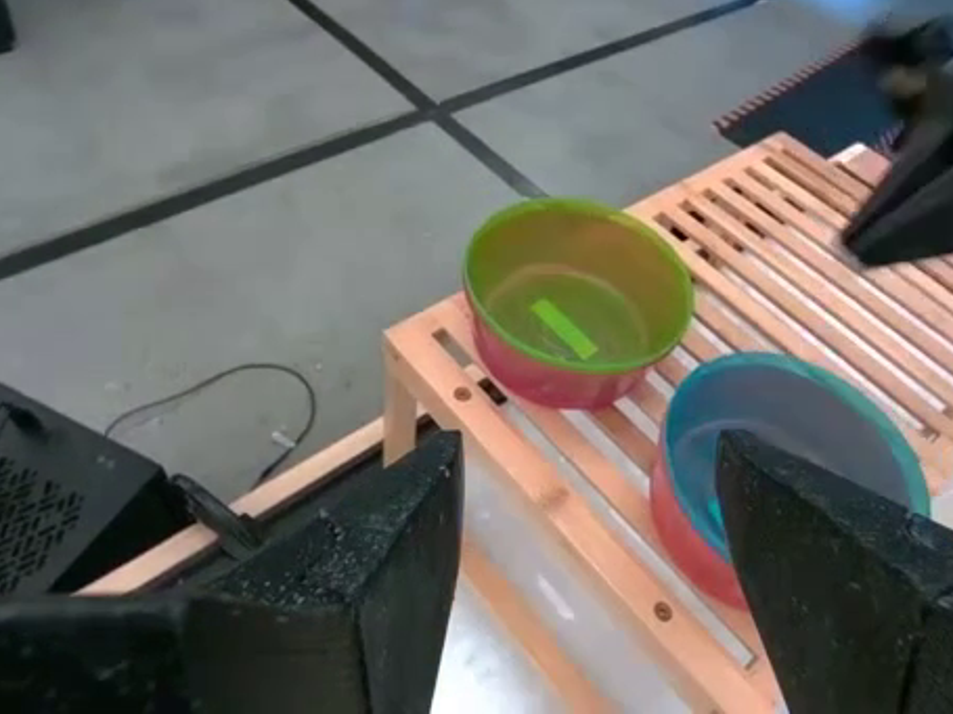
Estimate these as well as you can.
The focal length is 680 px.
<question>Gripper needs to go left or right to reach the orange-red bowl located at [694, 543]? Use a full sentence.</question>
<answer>Compared with the jaws, the orange-red bowl located at [694, 543] is off to the right.</answer>
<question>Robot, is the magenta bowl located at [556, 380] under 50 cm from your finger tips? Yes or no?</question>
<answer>yes</answer>
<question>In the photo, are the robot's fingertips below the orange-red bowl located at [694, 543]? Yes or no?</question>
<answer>No.</answer>
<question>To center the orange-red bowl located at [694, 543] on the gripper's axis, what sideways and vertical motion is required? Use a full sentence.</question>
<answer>The in-plane displacement from the gripper axis to the orange-red bowl located at [694, 543] amounts to 5.9 cm right and 12.4 cm down.</answer>
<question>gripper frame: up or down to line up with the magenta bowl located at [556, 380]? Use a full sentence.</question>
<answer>For pointing at the magenta bowl located at [556, 380], the required vertical shift in the gripper's own frame is down.</answer>
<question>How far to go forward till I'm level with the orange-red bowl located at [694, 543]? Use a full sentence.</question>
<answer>Moving straight along its axis, the tool tip reaches the level of the orange-red bowl located at [694, 543] after 14.6 cm.</answer>
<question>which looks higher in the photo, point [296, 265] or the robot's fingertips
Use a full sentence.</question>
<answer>In the photo, point [296, 265] appears higher than the robot's fingertips.</answer>
